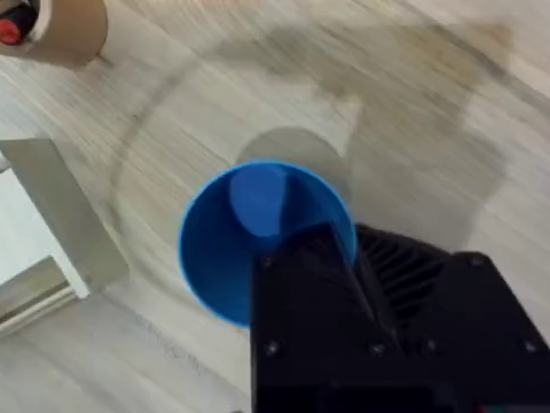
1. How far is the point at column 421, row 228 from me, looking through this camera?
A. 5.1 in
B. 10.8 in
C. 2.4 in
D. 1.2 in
B. 10.8 in
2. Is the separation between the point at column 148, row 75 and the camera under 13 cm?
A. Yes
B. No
B. No
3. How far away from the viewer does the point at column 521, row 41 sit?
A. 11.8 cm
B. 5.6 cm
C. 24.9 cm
C. 24.9 cm
